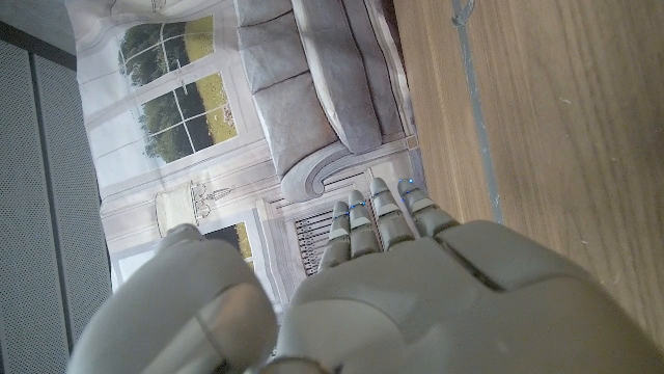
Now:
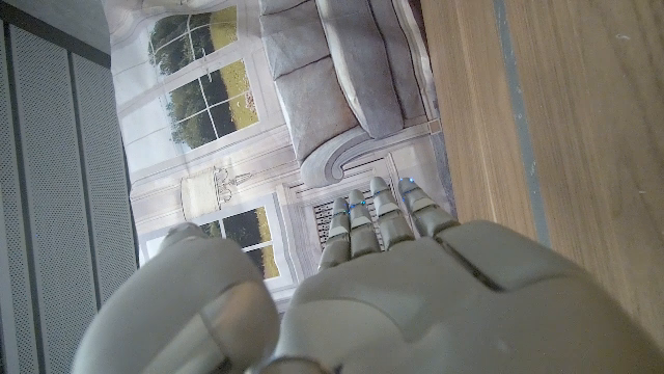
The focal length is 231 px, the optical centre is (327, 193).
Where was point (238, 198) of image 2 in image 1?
[216, 214]
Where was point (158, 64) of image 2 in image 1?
[129, 75]
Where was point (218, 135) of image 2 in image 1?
[195, 149]
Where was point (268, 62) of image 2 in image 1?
[246, 76]
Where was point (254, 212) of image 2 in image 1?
[234, 228]
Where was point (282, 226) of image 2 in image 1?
[263, 242]
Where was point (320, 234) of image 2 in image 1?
[301, 249]
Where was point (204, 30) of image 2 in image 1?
[179, 41]
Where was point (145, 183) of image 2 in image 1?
[117, 198]
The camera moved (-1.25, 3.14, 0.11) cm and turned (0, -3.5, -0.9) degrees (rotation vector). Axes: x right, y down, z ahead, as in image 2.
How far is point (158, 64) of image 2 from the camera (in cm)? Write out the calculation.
Match in image 1: (129, 75)
Lens distortion: small, but non-square pixels can throw off triangulation
Depth ≈ 63.3 cm
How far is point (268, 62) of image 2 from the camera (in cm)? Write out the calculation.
Match in image 1: (246, 76)
Lens distortion: small, but non-square pixels can throw off triangulation
Depth ≈ 56.3 cm
